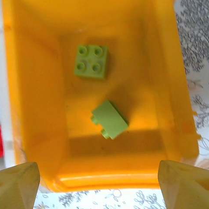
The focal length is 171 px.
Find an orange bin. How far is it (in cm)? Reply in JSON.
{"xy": [34, 109], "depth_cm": 14.2}
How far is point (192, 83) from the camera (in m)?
0.169
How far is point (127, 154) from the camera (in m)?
0.173
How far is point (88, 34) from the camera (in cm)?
19.1
